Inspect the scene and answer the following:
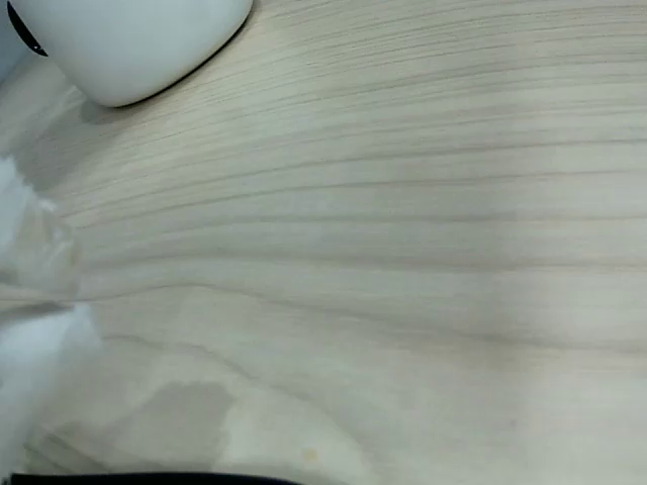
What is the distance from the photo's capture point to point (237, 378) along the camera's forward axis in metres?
0.103

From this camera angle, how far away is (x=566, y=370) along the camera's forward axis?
7.8 centimetres

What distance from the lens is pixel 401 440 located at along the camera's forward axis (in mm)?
83

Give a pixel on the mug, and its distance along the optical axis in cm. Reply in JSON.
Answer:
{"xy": [125, 39], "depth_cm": 17.1}

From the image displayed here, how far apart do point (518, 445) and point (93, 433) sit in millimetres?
84

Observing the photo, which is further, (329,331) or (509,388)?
(329,331)

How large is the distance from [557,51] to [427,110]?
0.034 metres

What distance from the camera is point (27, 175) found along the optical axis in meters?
0.220

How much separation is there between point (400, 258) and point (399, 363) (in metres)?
0.020

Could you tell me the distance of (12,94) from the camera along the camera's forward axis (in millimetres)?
363

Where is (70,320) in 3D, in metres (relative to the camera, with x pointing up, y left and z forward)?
(-0.016, 0.071, 0.137)

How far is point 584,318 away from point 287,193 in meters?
0.071

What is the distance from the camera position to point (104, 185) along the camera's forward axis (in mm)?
173

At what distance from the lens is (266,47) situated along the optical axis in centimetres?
18.1

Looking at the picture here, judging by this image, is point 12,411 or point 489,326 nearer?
point 489,326

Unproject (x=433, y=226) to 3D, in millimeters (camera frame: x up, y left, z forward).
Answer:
(5, -14, 105)

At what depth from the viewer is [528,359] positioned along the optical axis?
82 mm

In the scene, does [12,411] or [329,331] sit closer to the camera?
[329,331]
